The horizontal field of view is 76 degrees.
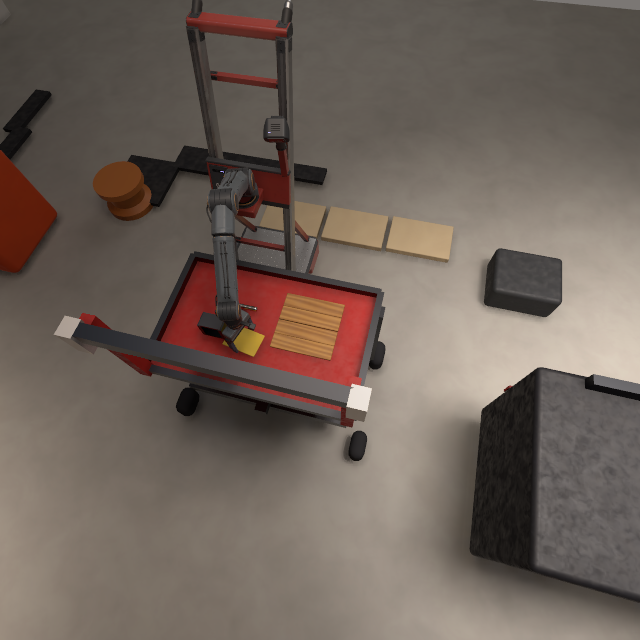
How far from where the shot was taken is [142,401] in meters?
2.532

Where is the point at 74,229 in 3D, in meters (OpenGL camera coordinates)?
(-1.909, 0.704, -3.156)

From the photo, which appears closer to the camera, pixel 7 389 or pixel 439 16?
pixel 7 389

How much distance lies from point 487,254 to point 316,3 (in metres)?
3.558

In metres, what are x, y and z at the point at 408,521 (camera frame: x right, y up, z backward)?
(0.477, -1.086, -2.186)

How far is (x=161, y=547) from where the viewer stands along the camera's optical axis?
217.4cm

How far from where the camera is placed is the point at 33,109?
12.213 feet

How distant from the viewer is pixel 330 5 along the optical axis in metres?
4.392

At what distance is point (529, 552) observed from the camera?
4.372ft

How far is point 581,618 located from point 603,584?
1016 millimetres

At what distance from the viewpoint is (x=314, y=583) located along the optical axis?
2078mm

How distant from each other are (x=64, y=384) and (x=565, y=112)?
4.475 metres

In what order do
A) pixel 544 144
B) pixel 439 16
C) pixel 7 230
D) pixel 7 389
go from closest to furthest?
pixel 7 389 < pixel 7 230 < pixel 544 144 < pixel 439 16

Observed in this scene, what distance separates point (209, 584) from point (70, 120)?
13.040 ft

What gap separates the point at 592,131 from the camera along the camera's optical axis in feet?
11.212

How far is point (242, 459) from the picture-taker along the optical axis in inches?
92.82

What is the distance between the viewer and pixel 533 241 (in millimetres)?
2951

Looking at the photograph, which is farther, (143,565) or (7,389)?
(7,389)

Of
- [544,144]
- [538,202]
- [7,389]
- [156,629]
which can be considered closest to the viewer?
[156,629]

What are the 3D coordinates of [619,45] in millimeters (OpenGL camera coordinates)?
(2886, 2645, -3910)

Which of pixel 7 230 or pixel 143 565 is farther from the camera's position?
pixel 7 230

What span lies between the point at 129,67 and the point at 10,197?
2112 millimetres

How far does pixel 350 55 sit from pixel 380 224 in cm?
214.2
